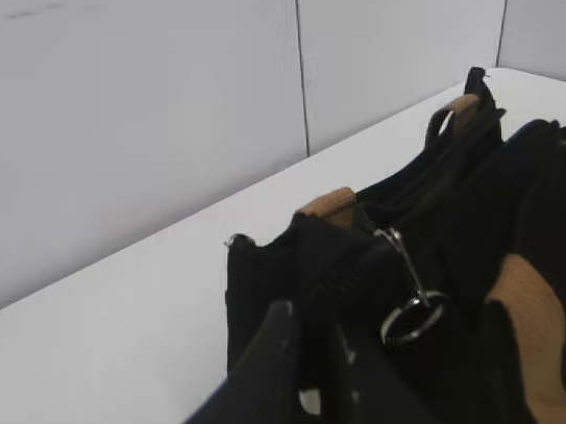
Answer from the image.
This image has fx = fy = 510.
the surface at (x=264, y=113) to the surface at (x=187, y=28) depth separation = 9.2 cm
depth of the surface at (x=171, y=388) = 37.0 cm
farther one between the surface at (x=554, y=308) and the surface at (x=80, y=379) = the surface at (x=80, y=379)
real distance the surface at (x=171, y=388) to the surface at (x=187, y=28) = 30.7 cm
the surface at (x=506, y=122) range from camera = 63.5 cm
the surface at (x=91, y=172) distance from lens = 47.3 cm
